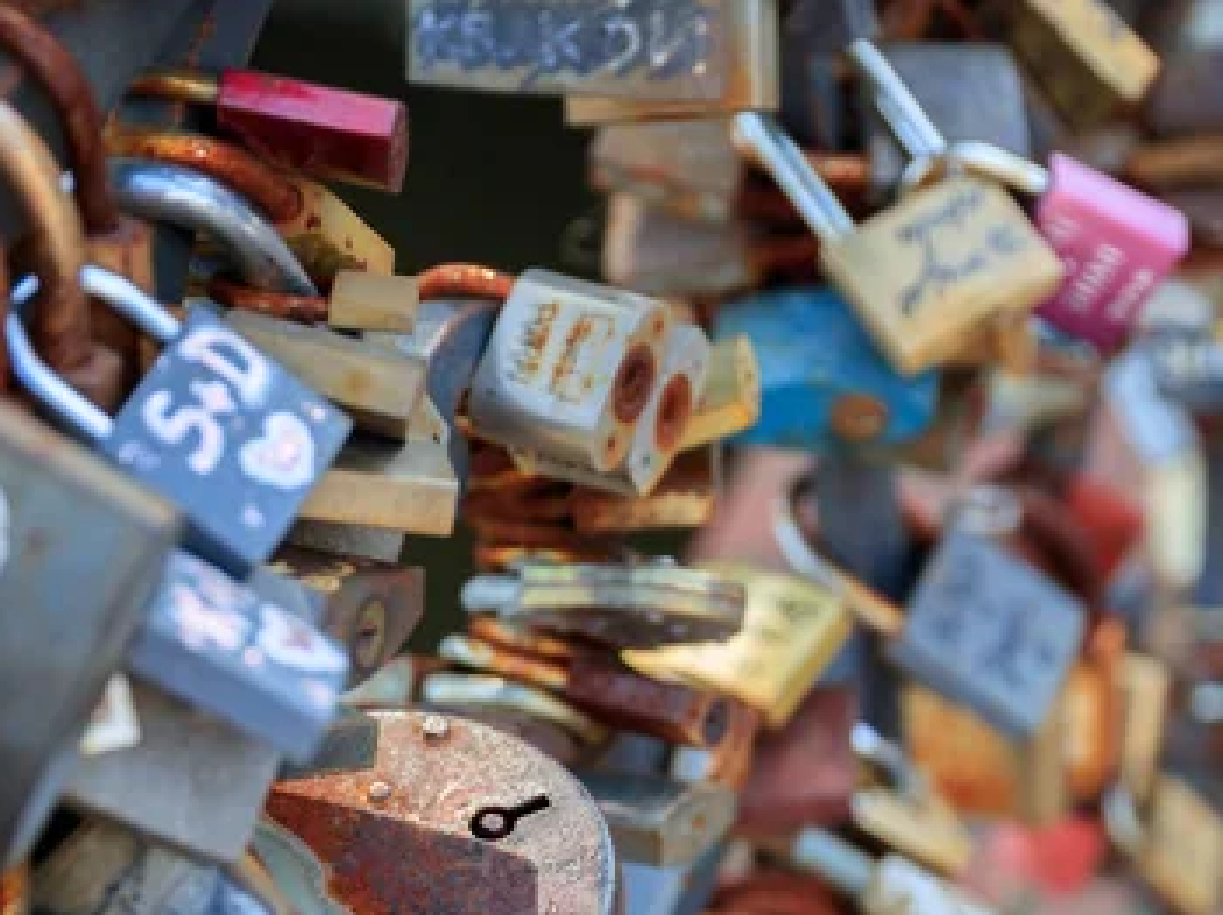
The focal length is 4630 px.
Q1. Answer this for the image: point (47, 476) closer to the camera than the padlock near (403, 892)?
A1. yes

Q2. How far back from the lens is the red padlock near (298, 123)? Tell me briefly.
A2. About 27.9 in.

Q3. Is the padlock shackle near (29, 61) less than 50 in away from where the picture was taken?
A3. yes

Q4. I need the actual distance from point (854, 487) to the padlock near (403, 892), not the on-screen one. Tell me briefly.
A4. Approximately 18.0 in.

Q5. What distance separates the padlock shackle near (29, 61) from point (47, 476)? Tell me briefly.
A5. About 3.4 in.

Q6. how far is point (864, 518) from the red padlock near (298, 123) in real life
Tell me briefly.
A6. Best guess: 18.1 in.

